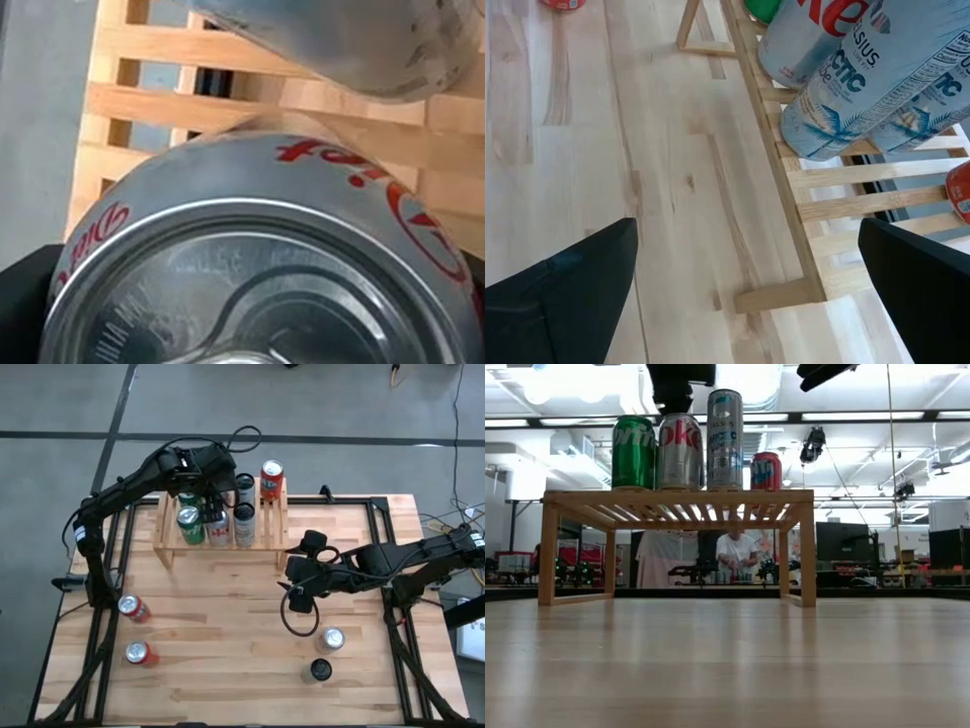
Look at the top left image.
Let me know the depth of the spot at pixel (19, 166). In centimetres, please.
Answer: Around 150.8 cm
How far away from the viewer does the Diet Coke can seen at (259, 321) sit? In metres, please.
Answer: Around 0.078 m
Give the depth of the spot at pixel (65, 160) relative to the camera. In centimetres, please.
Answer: Around 145.5 cm
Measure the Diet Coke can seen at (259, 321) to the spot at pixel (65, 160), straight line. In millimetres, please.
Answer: Around 1449 mm
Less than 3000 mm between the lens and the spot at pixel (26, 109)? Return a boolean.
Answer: True
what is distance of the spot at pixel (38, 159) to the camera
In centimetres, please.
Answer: Around 148.7 cm
